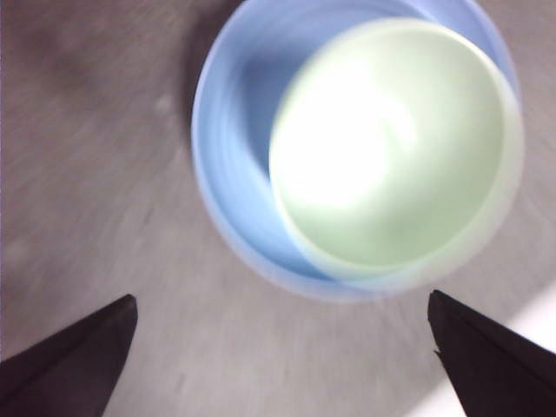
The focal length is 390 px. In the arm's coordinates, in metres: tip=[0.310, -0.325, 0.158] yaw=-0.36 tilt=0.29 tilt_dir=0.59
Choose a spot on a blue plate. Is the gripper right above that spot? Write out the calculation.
Blue plate: at (269, 36)
Going straight down, the gripper lands at: (252, 232)
Error right in the image ≈ 0.012 m
Error up in the image ≈ 0.115 m
Image right, in the arm's axes = (cos(yaw), sin(yaw)) = (cos(-0.36), sin(-0.36)) = (0.936, -0.352)
Image up, in the arm's axes = (-sin(yaw), cos(yaw)) = (0.352, 0.936)
Move = error right * image right + error up * image up = 0.012 * (0.936, -0.352) + 0.115 * (0.352, 0.936) = (0.052, 0.103) m
New position = tip + move = (0.310, -0.325) + (0.052, 0.103) = (0.362, -0.222) m
Length of the move = sqrt(0.052^2 + 0.103^2) = 0.115 m
Lined up (within 0.02 m)? 0.115 >= 0.02, so no
